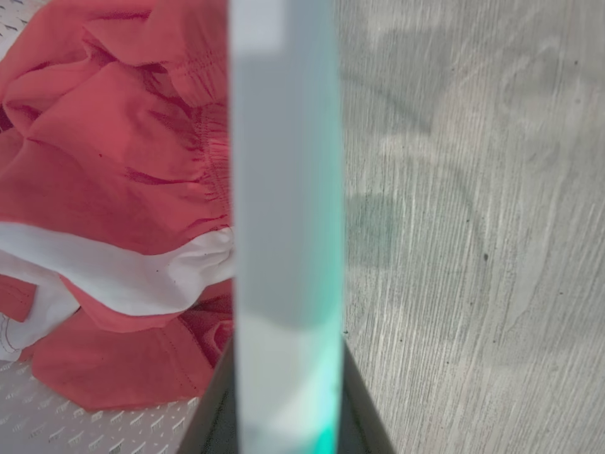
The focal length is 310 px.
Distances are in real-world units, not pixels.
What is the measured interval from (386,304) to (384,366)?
1.81 inches

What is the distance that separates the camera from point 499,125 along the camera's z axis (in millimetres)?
169

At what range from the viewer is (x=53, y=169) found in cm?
12.8

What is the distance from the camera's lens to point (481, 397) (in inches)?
8.24

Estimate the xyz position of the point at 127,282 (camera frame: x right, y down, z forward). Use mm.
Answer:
(-74, 23, 127)

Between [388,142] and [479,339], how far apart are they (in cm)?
13.5

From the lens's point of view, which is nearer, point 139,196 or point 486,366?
point 139,196

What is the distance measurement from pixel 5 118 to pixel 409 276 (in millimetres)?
243

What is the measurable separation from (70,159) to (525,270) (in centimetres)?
24.6

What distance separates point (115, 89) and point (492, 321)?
0.241 meters

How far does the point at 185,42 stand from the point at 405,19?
0.373 feet

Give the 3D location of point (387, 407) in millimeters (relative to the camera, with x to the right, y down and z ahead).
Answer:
(60, 127, 222)

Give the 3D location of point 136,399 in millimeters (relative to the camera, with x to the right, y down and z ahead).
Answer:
(-91, 95, 164)

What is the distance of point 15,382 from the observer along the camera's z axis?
6.75 inches

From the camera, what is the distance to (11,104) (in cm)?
13.4

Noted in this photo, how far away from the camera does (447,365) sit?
208 mm

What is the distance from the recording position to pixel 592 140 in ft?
0.534

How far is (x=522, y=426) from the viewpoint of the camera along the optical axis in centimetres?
20.9

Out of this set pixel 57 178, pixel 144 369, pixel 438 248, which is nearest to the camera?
pixel 57 178

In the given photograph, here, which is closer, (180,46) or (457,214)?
(180,46)

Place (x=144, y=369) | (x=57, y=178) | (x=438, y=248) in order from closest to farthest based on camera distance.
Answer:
(x=57, y=178), (x=144, y=369), (x=438, y=248)

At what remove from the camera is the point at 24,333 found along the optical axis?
175mm
